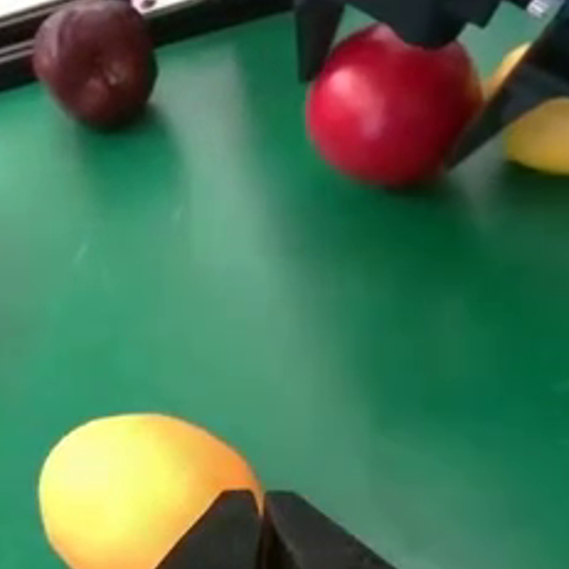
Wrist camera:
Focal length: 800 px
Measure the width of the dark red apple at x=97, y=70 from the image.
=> approx. 6.6 cm
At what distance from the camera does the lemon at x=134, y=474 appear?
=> approx. 23.0 cm
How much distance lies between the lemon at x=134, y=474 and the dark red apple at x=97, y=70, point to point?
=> approx. 27.6 cm
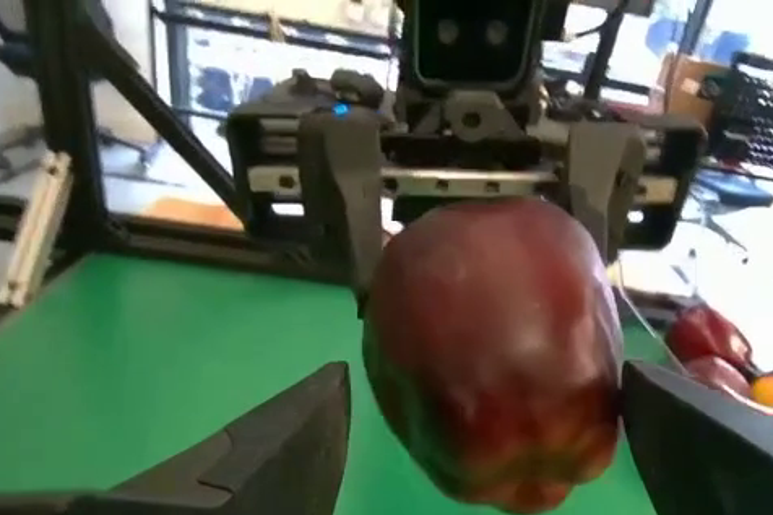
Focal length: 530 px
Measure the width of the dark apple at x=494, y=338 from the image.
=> approx. 5.7 cm
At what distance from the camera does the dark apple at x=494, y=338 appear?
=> approx. 10.5 cm
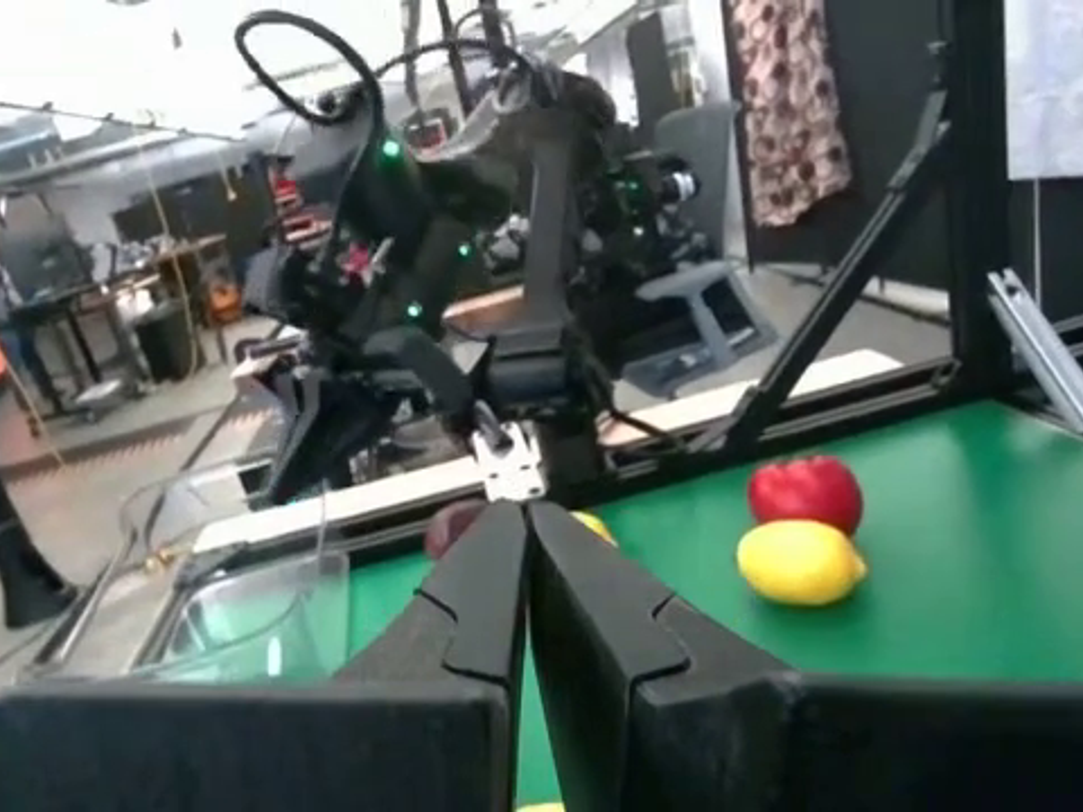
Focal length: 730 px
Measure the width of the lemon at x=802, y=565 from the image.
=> approx. 4.9 cm
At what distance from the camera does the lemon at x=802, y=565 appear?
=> approx. 42.7 cm
